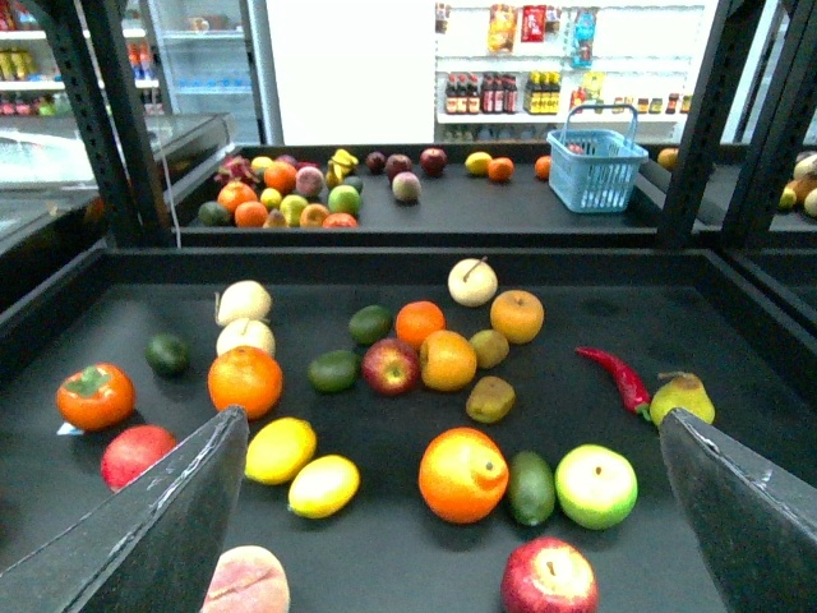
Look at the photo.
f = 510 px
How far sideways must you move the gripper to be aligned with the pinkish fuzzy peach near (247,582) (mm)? left: 146 mm
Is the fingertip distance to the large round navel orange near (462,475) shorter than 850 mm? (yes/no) yes
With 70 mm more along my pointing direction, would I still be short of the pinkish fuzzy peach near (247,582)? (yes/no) yes
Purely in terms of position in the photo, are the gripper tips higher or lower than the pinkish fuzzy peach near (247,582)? higher
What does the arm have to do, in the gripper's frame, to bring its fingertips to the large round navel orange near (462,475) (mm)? right: 45 mm / down: 325 mm / forward: 282 mm
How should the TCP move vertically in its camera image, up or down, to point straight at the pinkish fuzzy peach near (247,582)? down
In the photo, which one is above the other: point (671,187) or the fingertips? point (671,187)
